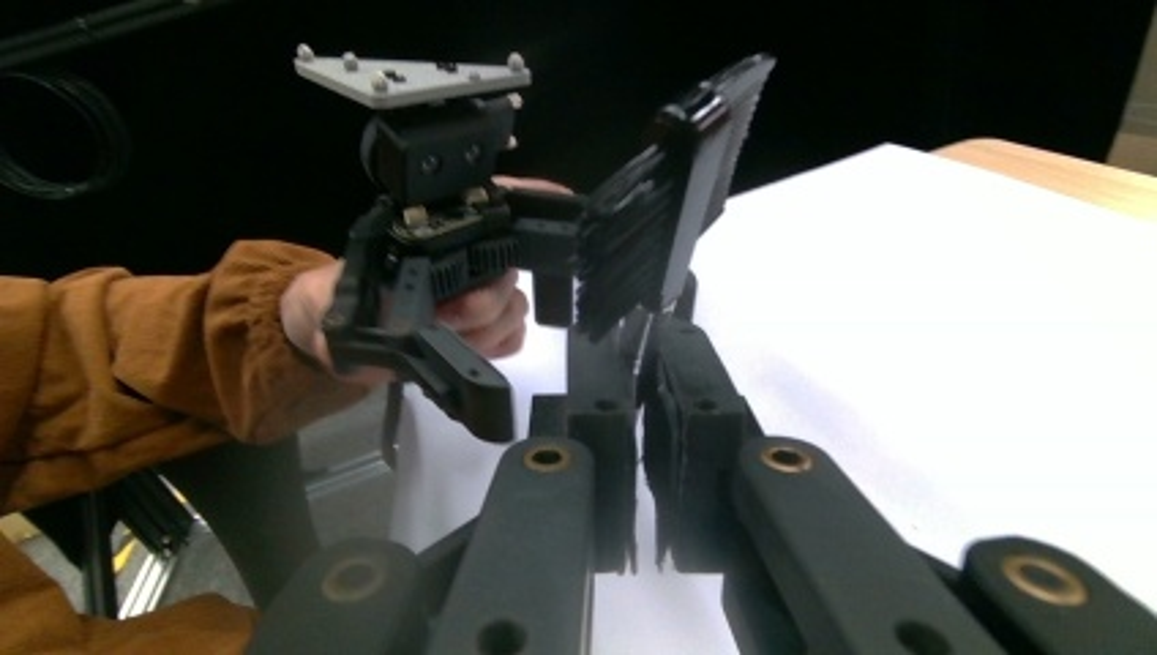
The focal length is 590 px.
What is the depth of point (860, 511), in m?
0.064
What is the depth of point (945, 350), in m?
0.323
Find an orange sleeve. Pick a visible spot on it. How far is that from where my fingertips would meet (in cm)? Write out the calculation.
Where the fingertips would meet: pixel (623, 370), depth ≈ 11.2 cm
Orange sleeve: pixel (154, 367), depth ≈ 32.8 cm
Ahead = object depth - fingertip depth = 32.8 - 11.2 = 21.6 cm
Right of the fingertips ≈ -24.4 cm
Down from the fingertips ≈ 1.4 cm
Total distance = √(ahead² + right² + down²) = √(21.6² + (-24.4)² + 1.4²) = 32.6 cm
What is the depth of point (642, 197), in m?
0.075
